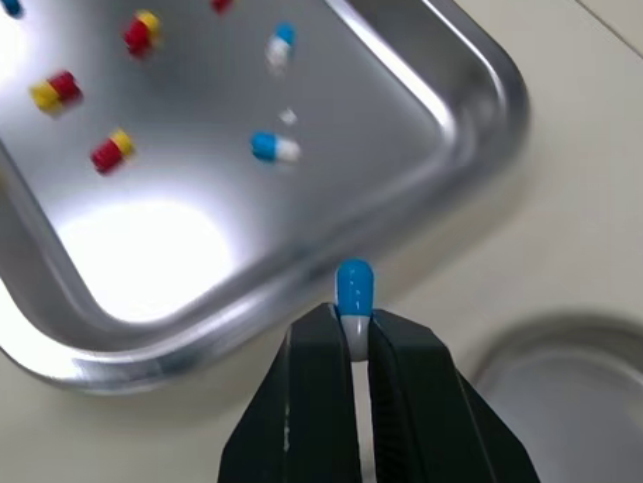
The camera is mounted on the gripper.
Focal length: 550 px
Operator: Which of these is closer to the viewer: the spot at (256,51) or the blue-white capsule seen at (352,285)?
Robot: blue-white capsule seen at (352,285)
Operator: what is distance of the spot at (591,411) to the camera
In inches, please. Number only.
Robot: 7.1
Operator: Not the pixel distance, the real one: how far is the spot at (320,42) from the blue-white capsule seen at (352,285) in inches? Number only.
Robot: 7.1
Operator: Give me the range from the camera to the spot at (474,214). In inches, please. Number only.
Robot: 8.4
